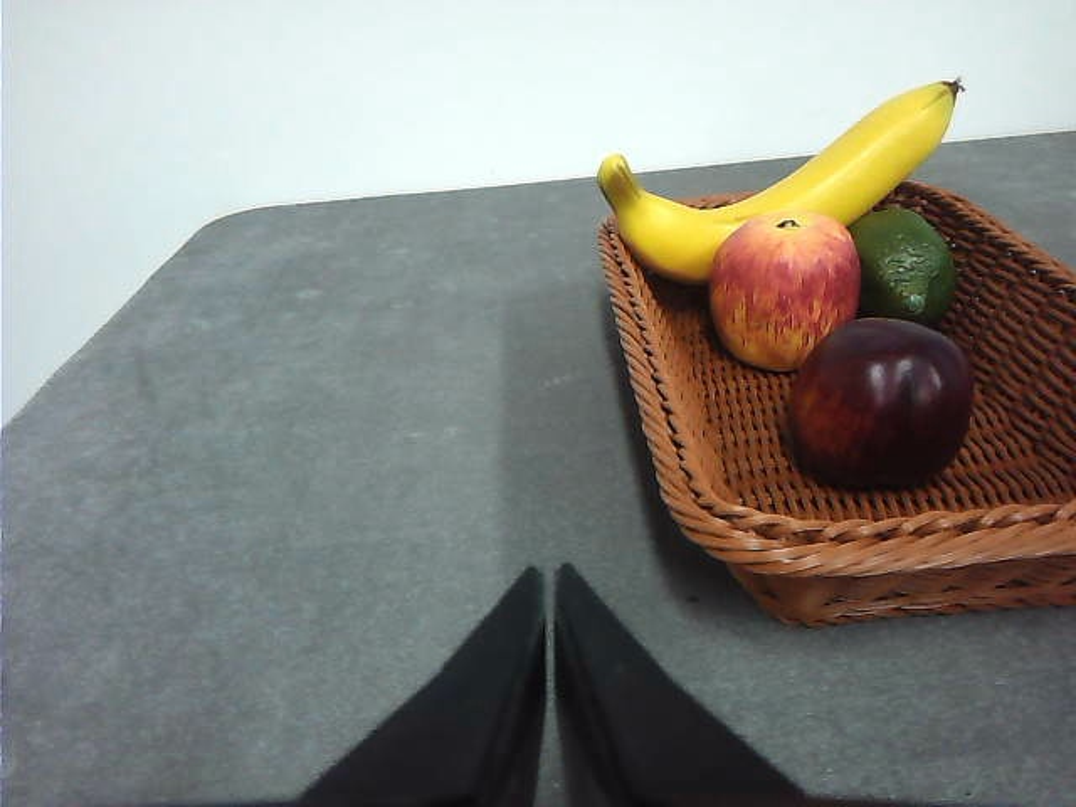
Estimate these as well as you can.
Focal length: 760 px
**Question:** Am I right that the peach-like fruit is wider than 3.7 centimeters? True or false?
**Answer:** true

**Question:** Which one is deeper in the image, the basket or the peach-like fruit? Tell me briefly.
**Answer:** I'd go with the peach-like fruit.

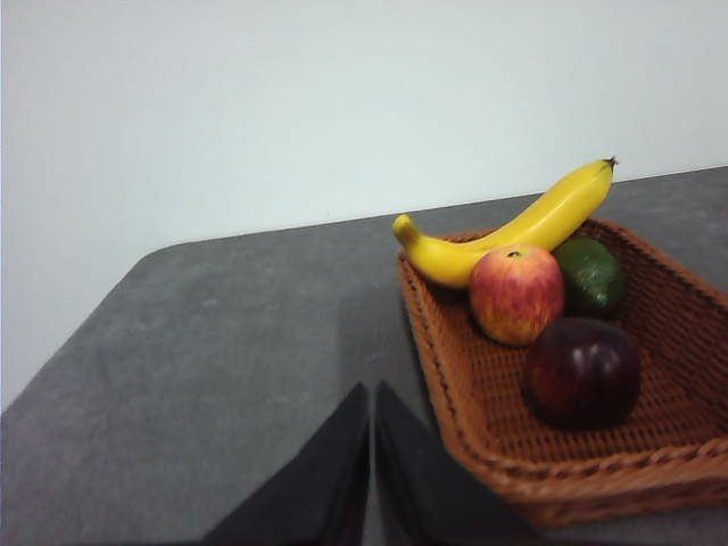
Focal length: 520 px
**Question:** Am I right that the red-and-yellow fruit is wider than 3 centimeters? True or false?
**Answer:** true

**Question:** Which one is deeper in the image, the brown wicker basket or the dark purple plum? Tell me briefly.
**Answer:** I'd go with the brown wicker basket.

